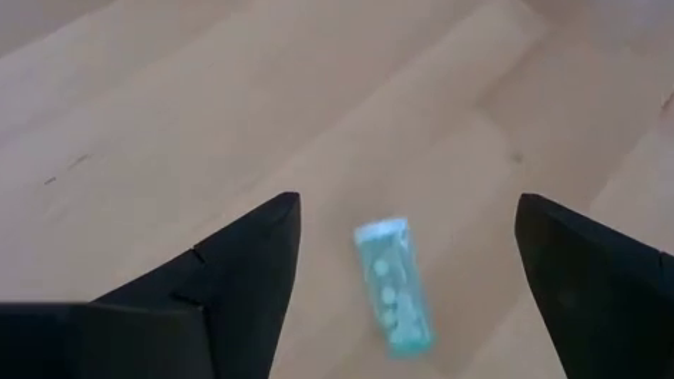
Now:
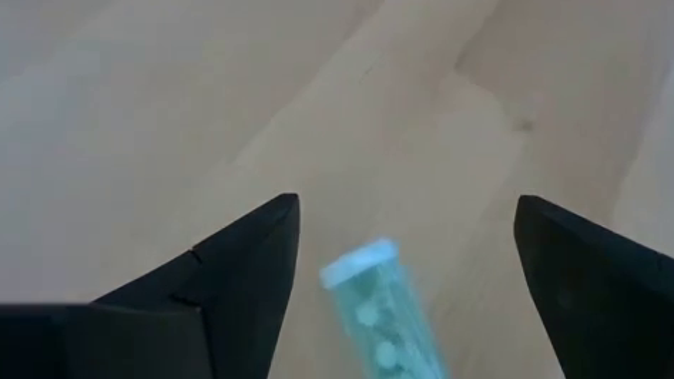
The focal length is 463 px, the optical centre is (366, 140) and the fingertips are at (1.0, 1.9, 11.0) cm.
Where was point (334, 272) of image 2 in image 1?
[363, 233]
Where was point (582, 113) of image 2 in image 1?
[564, 157]
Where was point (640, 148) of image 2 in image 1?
[602, 193]
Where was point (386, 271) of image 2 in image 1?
[399, 238]
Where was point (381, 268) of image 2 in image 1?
[396, 236]
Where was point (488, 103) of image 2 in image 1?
[494, 136]
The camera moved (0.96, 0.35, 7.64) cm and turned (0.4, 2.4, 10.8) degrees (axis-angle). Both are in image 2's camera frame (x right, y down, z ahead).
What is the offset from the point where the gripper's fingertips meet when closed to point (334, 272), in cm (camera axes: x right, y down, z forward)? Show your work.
Match in image 1: (363, 233)
Lens distortion: small
Corrected for the turn = (363, 233) rotated by (-0.4, -2.4, -10.8) degrees = (362, 237)
Disparity in y = 237 - 272 = -35 px
Pixels from centre = 237 - 140 = 97 px
Depth = (focal length * move down - pixels from centre * move ahead) / disparity = (463 * 0.35 - 97 * 7.64) / (-35) = (162.05 - 741.08) / (-35) = -579.03 / (-35) = 16.5 cm
Right of the camera = (x - centre x) * depth / focal length = (334 - 366) * 16.5 / 463 = -1.1 cm
Down from the camera = (y - centre y) * depth / focal length = (272 - 140) * 16.5 / 463 = 4.7 cm
From the fingertips = (right, down, depth) - fingertips = (-1.1, 4.7, 16.5) - (1.0, 1.9, 11.0) = (-2.1, 2.8, 5.5) cm
Between the fingers? no
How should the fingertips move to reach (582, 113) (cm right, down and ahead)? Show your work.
Match in image 1: (564, 157)
Lens distortion: small
Corrected for the turn = (564, 157) rotated by (-0.4, -2.4, -10.8) degrees = (542, 125)
Disparity in x = 542 - 582 = -40 px
Pixels from centre = 542 - 366 = 176 px
Depth = (focal length * move right - pixels from centre * move ahead) / disparity = (463 * 0.96 - 176 * 7.64) / (-40) = (444.48 - 1344.64) / (-40) = -900.16 / (-40) = 22.5 cm
Right of the camera = (x - centre x) * depth / focal length = (582 - 366) * 22.5 / 463 = 10.5 cm
Down from the camera = (y - centre y) * depth / focal length = (113 - 140) * 22.5 / 463 = -1.3 cm
From the fingertips = (right, down, depth) - fingertips = (10.5, -1.3, 22.5) - (1.0, 1.9, 11.0) = (9.5, -3.2, 11.5) cm
Between the fingers? no
